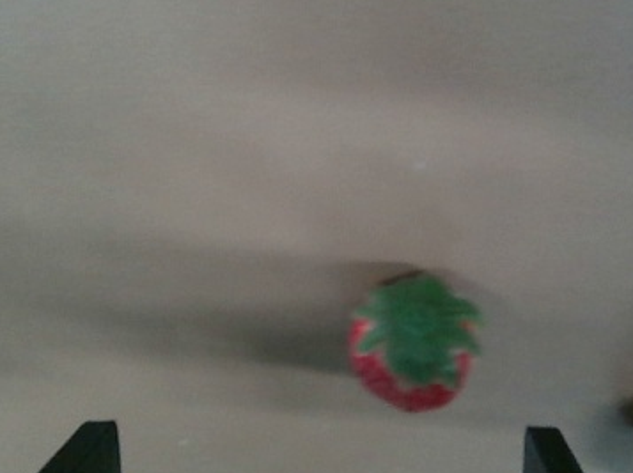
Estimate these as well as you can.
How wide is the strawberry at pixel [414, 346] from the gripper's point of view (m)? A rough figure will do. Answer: Looks like 0.03 m.
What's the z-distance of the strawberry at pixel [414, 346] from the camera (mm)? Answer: About 158 mm from the camera.
